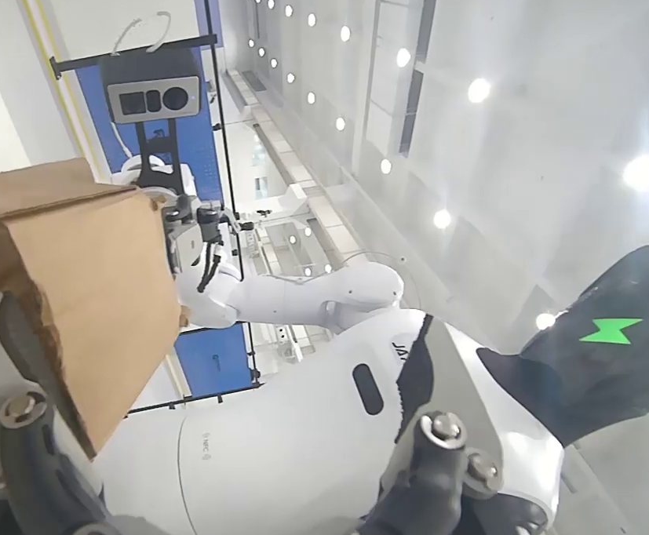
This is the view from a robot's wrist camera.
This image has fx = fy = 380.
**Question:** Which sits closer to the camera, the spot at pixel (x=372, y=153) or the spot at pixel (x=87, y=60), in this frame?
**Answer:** the spot at pixel (x=87, y=60)

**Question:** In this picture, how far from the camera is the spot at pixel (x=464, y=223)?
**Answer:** 5.42 meters

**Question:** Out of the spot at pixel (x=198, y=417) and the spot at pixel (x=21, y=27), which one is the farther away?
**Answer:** the spot at pixel (x=21, y=27)

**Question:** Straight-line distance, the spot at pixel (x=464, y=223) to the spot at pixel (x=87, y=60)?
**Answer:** 4.63 meters

